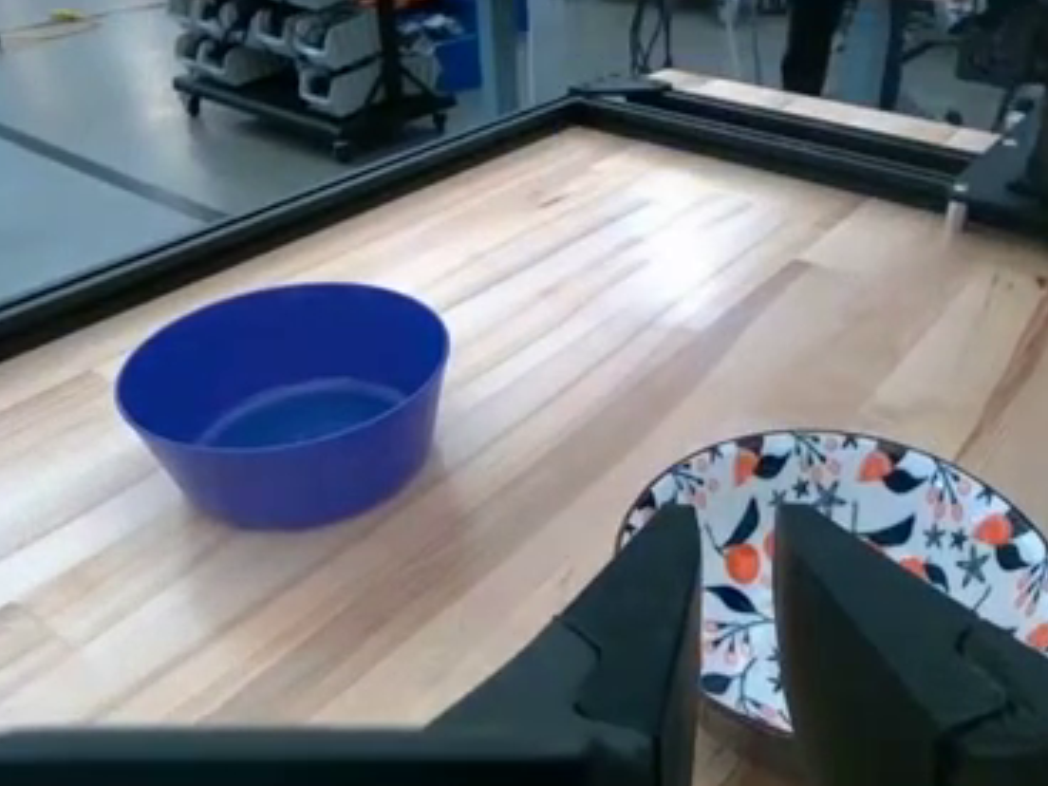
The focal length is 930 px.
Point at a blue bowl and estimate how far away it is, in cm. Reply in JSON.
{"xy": [280, 394], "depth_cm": 39.7}
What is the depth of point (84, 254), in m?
2.46
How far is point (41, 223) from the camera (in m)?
2.62
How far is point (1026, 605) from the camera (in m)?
0.25
